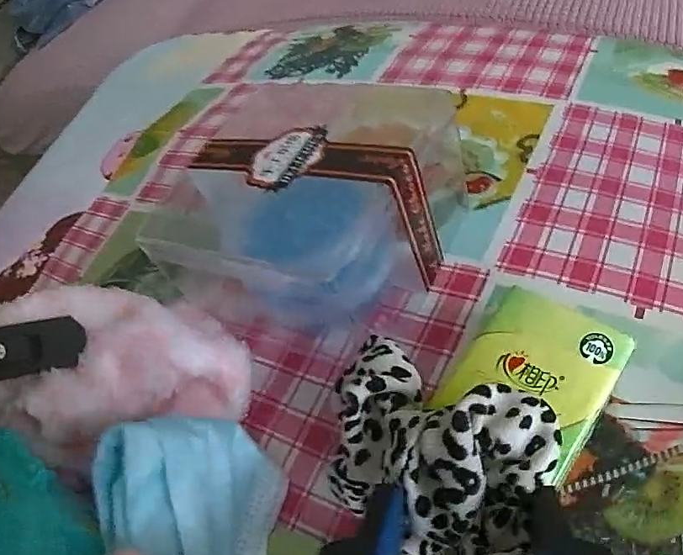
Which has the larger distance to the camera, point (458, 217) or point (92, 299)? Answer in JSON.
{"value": "point (458, 217)"}
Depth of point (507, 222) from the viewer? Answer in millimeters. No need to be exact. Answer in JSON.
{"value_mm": 216}
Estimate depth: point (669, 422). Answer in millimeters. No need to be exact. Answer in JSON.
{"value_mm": 141}
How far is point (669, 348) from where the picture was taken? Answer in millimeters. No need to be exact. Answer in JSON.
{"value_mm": 156}
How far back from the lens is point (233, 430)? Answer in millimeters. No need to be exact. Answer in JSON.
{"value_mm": 160}
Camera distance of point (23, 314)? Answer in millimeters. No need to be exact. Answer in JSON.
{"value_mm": 176}
